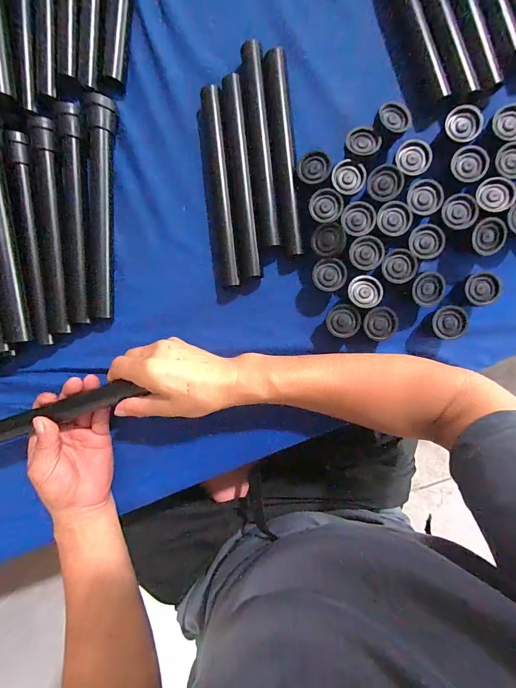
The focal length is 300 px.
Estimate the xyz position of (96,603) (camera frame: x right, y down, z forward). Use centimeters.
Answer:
(-16.9, 27.1, 31.9)

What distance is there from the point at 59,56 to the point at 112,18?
7.4 cm

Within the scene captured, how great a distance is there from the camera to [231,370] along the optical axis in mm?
306

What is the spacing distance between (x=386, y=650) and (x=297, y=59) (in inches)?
21.00

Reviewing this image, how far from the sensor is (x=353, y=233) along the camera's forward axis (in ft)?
1.05

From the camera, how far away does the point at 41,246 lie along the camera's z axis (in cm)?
35.9

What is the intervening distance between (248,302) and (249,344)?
0.163 feet

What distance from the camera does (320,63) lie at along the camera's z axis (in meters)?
0.34

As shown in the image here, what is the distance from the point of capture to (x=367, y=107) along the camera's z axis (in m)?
0.34

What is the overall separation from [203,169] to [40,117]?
192 millimetres

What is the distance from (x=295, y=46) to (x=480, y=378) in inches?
15.90

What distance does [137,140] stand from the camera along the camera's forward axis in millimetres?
363

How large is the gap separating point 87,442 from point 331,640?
0.30 m

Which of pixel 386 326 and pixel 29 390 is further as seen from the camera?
pixel 29 390

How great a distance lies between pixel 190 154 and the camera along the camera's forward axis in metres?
0.36

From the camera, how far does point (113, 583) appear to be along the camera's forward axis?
33.0cm

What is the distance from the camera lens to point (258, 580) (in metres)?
0.33

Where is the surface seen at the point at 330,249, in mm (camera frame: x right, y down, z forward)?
(77, -101, 324)

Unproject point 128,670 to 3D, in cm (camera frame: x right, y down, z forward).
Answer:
(-12.7, 32.1, 29.9)

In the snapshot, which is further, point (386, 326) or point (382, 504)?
point (382, 504)

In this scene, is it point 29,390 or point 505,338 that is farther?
point 29,390
